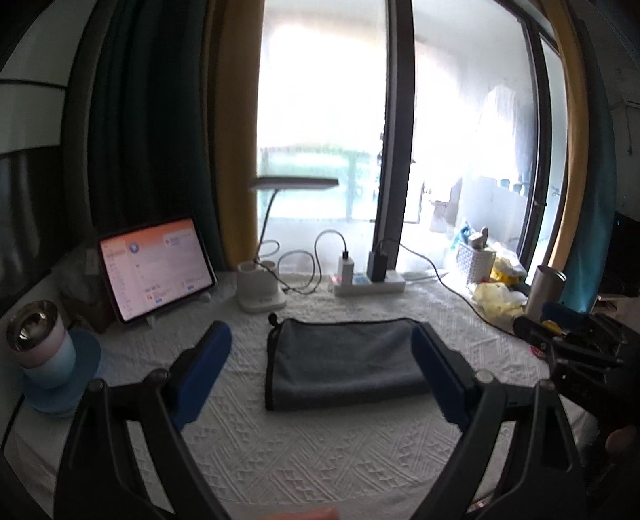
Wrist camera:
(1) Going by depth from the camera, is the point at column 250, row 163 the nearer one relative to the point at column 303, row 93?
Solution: Yep.
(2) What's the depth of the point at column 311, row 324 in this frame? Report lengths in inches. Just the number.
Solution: 18.0
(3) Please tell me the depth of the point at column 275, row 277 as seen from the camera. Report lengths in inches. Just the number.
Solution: 21.1
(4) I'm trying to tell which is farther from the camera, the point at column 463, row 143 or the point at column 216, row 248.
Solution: point at column 463, row 143
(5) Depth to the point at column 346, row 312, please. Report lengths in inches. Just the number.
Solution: 20.2
